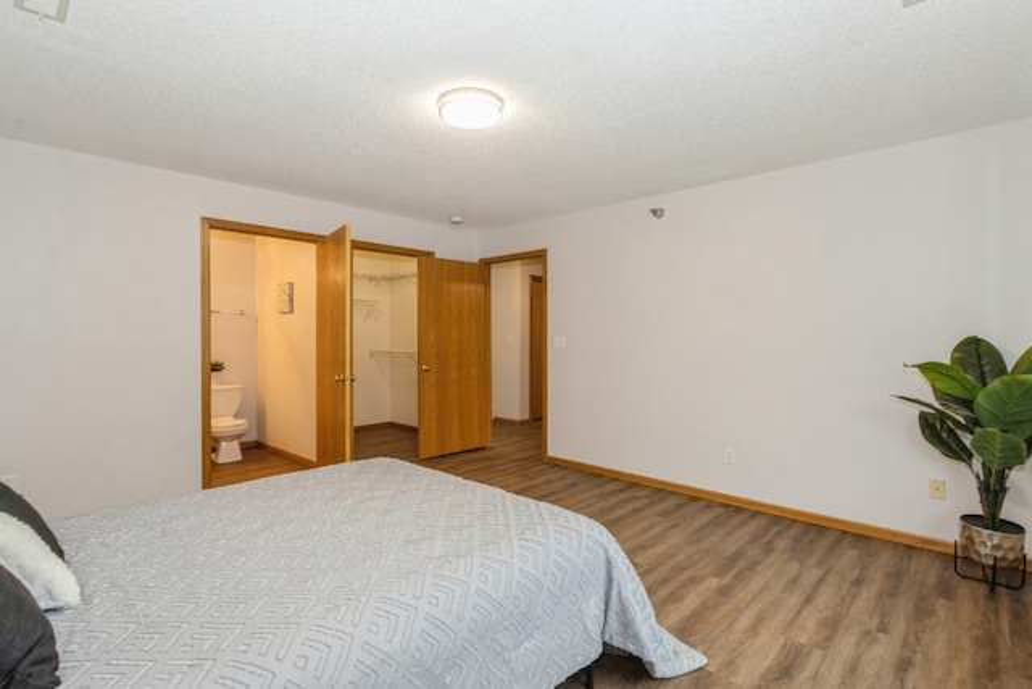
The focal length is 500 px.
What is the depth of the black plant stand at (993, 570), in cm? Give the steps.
Endpoints: (952, 562), (1027, 575)
True span: about 39.4 cm
Span in the image = sqrt((1027 - 952)^2 + (575 - 562)^2) = 76 px
Depth = focal length * true span / span in the image = 500 * 39.4 / 76 = 259.2 cm
